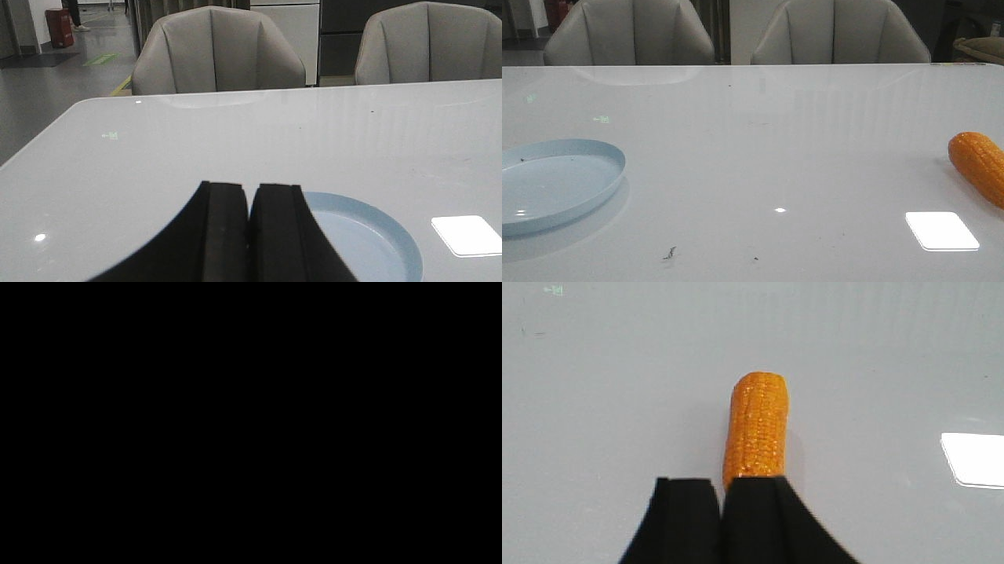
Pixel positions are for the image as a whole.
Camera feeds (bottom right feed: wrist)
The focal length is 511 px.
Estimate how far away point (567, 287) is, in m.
0.673
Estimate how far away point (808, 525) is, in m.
0.092
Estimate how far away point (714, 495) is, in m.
0.106
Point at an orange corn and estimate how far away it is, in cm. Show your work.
Pixel: (758, 426)
Edges: (728, 430), (786, 434)
Size in pixels = sqrt((786 - 728)^2 + (434 - 430)^2) = 58 px
True size: about 3.9 cm
Distance = focal length * true size / size in pixels = 511 * 3.9 / 58 = 34.4 cm
